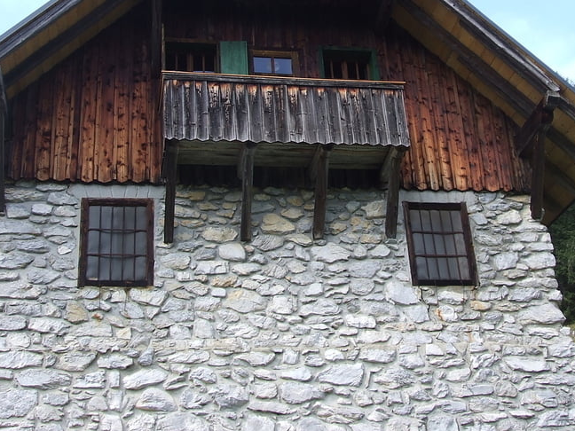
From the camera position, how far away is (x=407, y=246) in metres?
10.6

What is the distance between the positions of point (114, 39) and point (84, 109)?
1348mm

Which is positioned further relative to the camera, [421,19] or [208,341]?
[421,19]

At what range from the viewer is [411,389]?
384 inches

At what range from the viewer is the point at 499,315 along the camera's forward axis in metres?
10.4

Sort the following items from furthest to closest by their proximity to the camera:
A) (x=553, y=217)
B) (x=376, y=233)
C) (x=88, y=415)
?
(x=553, y=217), (x=376, y=233), (x=88, y=415)

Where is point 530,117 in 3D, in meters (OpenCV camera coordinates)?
(3.61, -1.46, 11.04)

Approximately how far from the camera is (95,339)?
940cm

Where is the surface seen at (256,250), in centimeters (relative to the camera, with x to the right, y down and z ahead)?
(-42, 48, 1024)

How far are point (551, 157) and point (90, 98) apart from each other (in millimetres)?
7162

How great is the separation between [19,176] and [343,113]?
174 inches

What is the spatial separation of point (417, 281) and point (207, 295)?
2.92 metres

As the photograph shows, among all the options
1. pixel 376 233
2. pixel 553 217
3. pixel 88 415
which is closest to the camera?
pixel 88 415

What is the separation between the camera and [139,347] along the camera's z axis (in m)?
9.44

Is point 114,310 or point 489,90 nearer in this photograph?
point 114,310

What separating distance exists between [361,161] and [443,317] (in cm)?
244

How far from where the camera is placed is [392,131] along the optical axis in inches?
395

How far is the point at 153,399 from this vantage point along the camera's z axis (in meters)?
9.20

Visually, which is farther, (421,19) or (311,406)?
(421,19)

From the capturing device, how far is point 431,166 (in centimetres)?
1108

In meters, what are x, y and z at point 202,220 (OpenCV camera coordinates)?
(-1.17, 0.07, 10.30)

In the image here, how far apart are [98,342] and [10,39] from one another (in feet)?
13.1

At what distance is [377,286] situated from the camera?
1029 centimetres
